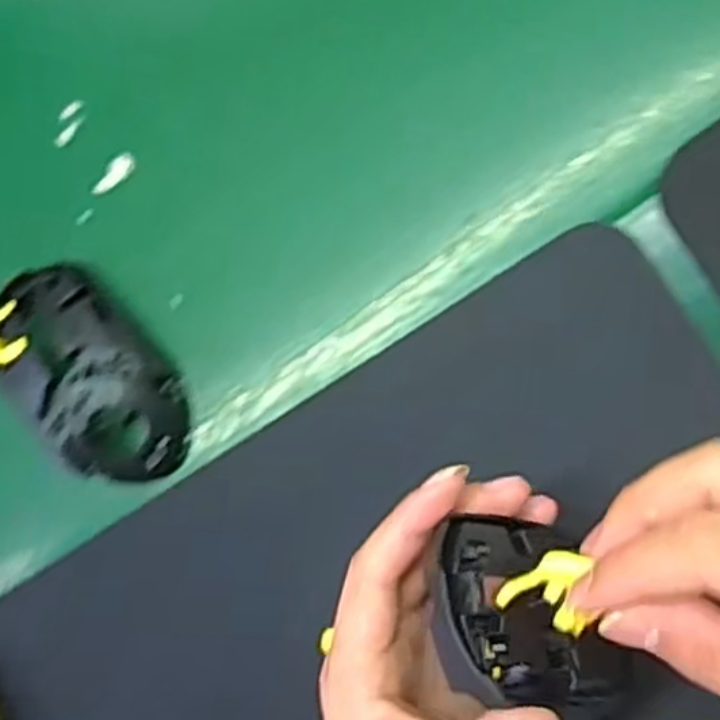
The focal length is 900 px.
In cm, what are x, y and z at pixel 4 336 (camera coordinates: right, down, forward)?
(-16.5, -1.2, 46.1)

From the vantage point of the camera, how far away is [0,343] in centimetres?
45.8

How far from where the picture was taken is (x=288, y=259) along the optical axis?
22.78 inches

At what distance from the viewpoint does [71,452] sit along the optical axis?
1.453 ft

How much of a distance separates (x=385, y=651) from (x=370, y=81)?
1.191 ft

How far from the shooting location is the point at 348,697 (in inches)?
11.71

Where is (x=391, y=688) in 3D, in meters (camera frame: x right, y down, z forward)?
(0.012, 0.106, 0.297)

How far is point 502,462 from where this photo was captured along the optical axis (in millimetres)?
423

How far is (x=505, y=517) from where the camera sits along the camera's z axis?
29.7 centimetres

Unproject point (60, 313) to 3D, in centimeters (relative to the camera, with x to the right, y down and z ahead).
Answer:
(-13.7, -2.3, 45.0)

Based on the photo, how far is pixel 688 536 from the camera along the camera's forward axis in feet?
0.706

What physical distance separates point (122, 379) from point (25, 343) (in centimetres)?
5.5

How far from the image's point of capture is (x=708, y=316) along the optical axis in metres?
0.386

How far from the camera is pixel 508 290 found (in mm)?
413
